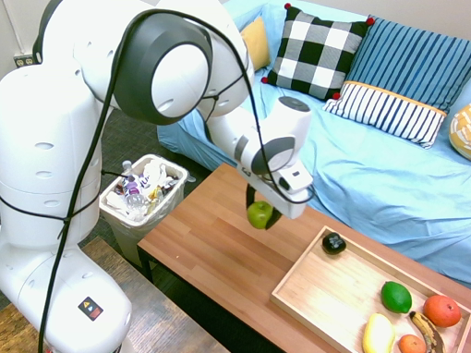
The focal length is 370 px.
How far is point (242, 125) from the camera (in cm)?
70.2
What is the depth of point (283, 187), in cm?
79.3
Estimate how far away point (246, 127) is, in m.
0.697
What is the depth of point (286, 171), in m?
0.776
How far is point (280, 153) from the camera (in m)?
0.685
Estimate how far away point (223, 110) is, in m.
0.520
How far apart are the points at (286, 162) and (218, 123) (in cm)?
15.4
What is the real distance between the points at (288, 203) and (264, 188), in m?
0.077
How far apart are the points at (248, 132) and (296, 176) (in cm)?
16.5
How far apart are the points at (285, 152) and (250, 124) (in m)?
0.086
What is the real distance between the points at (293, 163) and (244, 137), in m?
0.151
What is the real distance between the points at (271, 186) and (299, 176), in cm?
8.4
